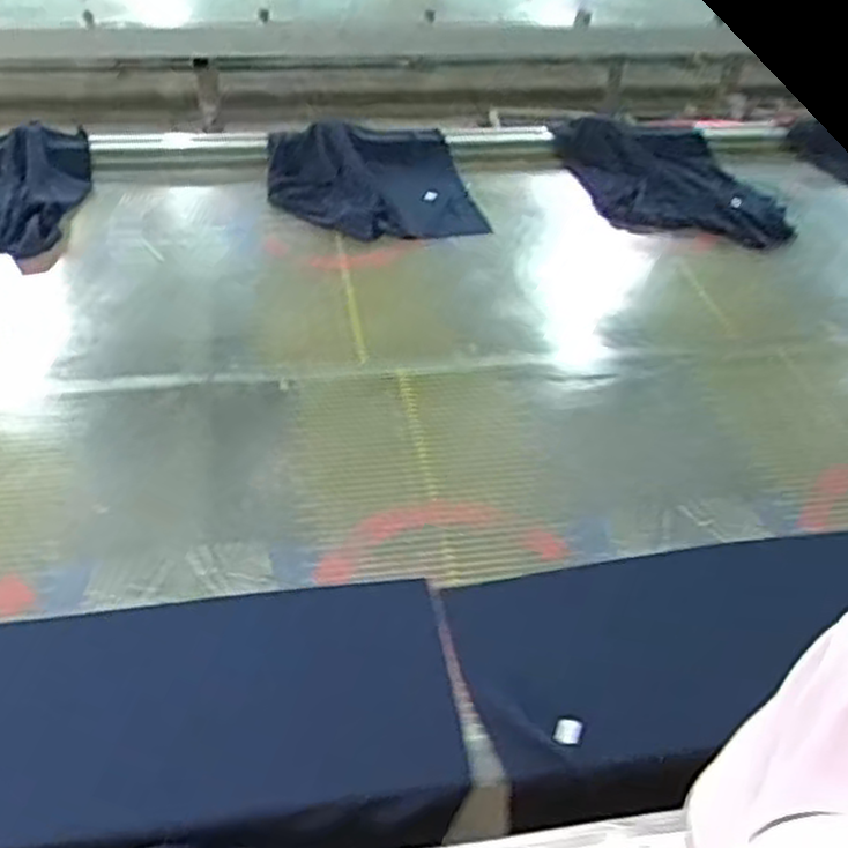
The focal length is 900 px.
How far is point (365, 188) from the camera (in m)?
1.396
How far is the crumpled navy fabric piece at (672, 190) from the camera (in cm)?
152.4
